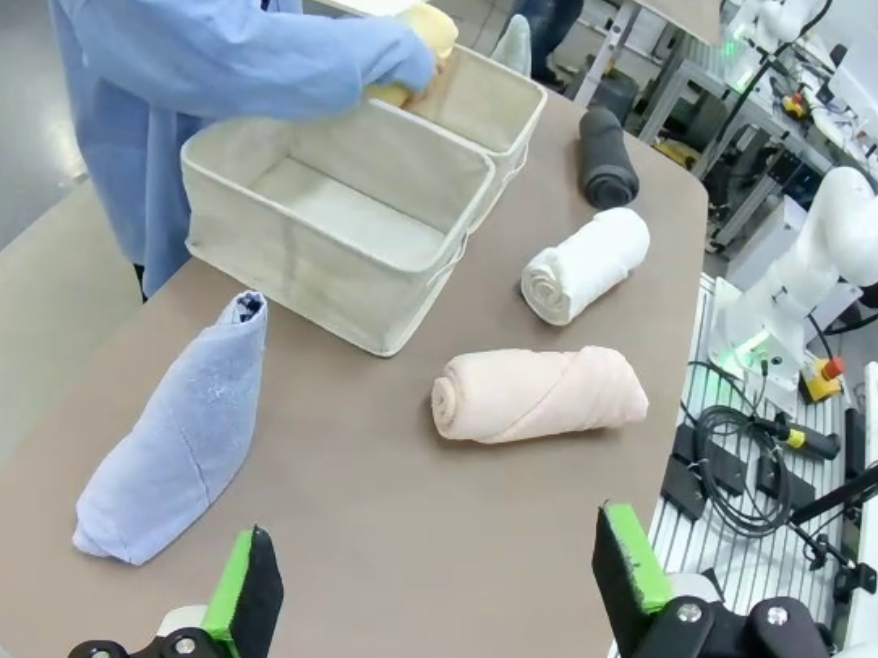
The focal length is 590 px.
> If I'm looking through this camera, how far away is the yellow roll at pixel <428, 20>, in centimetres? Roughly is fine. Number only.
66
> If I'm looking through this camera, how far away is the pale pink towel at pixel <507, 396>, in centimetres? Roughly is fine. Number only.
54
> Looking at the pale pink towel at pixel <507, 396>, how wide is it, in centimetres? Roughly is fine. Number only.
8
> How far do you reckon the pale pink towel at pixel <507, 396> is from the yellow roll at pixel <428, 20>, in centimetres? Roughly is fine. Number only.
49
